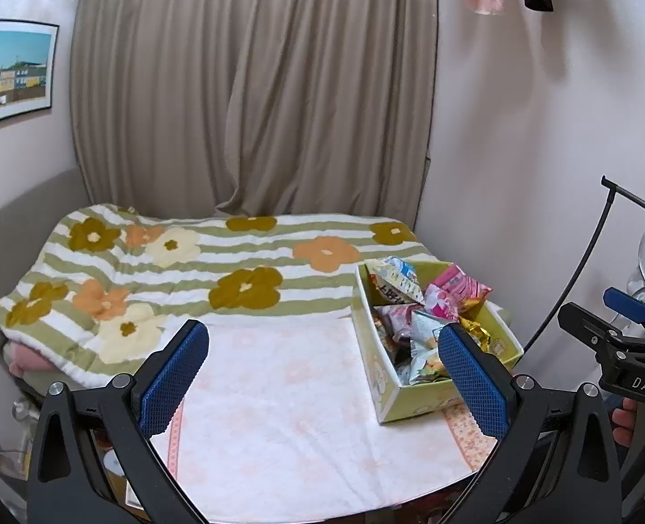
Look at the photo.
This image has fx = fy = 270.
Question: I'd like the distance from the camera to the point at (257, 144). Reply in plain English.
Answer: In this image, the depth of the point at (257, 144) is roughly 1.38 m.

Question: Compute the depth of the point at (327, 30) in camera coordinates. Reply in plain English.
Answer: Measured from the camera, the point at (327, 30) is 1.06 m away.

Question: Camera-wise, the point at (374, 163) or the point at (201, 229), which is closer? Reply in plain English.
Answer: From the camera's viewpoint, the closer of the point at (374, 163) and the point at (201, 229) is the point at (201, 229).

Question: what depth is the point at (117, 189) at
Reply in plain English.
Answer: The point at (117, 189) lies at roughly 1.33 m from the camera.

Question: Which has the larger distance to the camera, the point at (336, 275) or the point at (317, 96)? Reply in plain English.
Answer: Between the point at (336, 275) and the point at (317, 96), the one lying at greater depth is the point at (317, 96).

